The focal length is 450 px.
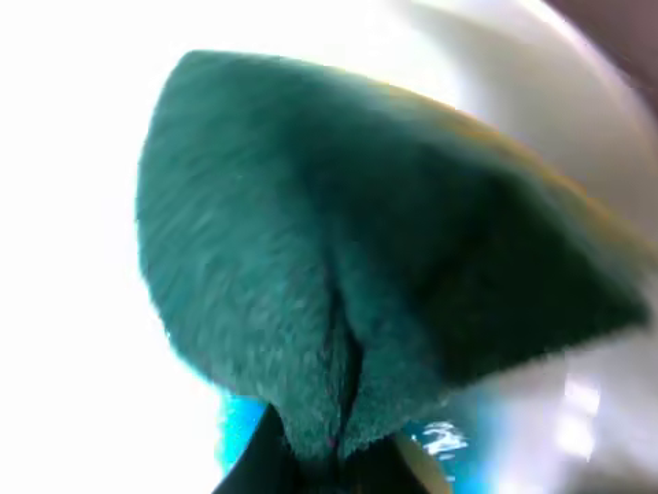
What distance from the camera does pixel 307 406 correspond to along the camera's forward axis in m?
0.072

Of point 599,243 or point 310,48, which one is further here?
point 599,243

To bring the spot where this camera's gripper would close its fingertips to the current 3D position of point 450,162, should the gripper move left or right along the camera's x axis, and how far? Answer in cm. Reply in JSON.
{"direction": "right", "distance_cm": 3.0}

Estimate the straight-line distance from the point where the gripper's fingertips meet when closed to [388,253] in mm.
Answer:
37

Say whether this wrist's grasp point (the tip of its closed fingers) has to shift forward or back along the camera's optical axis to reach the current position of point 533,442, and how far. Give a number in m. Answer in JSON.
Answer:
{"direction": "forward", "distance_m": 0.029}

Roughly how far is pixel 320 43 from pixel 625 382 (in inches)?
4.59

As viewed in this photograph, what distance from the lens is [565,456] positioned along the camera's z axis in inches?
4.91

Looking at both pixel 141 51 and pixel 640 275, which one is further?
pixel 640 275

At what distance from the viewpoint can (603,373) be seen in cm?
12.0

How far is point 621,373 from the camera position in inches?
4.70

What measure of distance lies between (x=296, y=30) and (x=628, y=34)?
0.231 feet

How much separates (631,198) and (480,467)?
0.265ft

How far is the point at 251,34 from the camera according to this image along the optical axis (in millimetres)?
82

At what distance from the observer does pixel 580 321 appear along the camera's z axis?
0.116 meters

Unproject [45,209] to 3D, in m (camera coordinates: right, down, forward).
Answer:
(-0.055, -0.007, 0.086)

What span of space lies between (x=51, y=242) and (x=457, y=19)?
0.092m

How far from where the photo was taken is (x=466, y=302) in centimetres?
11.1

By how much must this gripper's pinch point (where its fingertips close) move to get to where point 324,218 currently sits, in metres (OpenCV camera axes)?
(0.001, -0.040, 0.003)

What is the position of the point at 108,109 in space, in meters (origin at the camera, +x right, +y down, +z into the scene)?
(-0.041, -0.026, 0.083)

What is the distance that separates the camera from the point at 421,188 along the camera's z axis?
10.3 centimetres

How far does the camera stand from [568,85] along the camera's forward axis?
0.308ft

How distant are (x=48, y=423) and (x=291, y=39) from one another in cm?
9.7

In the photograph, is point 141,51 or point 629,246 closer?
point 141,51

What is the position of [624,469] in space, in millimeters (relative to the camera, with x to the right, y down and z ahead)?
(85, 64, 127)

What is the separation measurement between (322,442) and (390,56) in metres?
0.072
